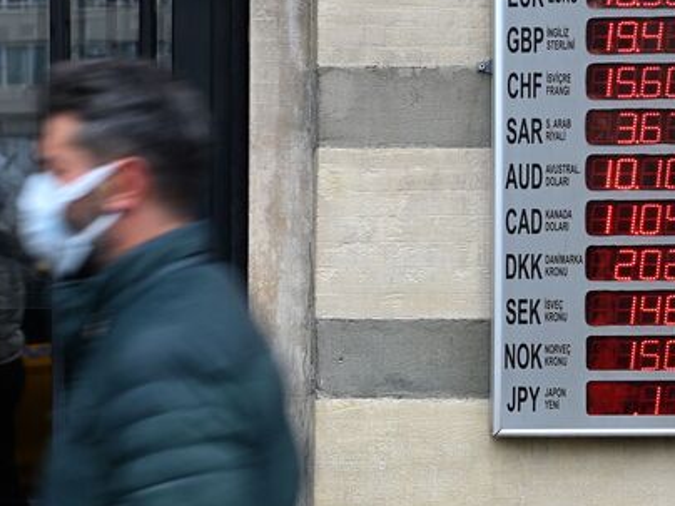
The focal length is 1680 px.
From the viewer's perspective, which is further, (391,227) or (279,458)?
(391,227)

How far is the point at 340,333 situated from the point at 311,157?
0.56 m

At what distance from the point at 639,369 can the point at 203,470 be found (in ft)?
9.41

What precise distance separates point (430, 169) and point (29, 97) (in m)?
1.39

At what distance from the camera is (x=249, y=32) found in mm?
5361

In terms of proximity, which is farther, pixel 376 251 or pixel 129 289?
pixel 376 251

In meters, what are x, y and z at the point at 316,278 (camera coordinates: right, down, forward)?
(-0.06, 0.08, 5.19)

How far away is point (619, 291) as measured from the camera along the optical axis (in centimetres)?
507

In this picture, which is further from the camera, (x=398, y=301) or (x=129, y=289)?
(x=398, y=301)

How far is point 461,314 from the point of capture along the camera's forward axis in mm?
5189

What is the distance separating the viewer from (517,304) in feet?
16.7

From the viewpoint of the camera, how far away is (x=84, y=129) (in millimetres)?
2678

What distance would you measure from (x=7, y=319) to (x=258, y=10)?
134 cm

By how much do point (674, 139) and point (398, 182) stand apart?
840mm

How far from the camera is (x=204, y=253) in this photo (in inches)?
106

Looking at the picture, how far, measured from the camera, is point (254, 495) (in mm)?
2531

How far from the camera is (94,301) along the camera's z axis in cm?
268

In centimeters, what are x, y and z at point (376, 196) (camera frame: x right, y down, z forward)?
(12, -18, 518)

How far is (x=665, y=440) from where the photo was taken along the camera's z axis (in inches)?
206

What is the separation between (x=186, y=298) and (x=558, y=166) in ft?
8.78

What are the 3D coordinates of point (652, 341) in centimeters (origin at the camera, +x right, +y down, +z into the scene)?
(95, 27, 509)
